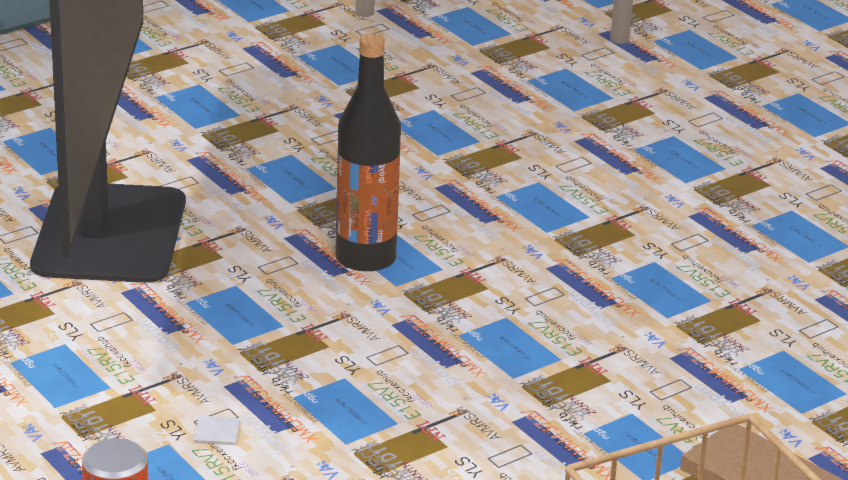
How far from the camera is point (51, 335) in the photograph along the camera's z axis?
284.8cm

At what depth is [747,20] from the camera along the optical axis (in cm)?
363.2

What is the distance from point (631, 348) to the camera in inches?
112.96

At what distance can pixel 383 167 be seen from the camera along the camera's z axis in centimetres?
292.1

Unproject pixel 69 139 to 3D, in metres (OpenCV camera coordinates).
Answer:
(-0.390, -0.111, 2.673)

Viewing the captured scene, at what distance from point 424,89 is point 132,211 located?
1.727 feet

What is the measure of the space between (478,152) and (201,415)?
700 mm

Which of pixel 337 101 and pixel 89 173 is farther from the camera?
pixel 337 101

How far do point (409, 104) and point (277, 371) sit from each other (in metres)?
0.676

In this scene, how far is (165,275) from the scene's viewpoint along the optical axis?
2962 mm

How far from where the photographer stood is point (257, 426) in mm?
2708

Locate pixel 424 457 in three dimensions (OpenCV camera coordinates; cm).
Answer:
(0.1, 23.9, 267.1)

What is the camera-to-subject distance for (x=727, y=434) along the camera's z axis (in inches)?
106.05

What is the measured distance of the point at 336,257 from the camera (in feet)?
9.889

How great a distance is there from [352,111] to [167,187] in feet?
1.137

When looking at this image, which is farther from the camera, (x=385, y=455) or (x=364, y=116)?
(x=364, y=116)

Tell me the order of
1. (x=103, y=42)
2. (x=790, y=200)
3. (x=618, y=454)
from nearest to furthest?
(x=618, y=454) → (x=103, y=42) → (x=790, y=200)

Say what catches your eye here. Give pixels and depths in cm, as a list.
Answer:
- bottle [368, 168]: 291.6 cm
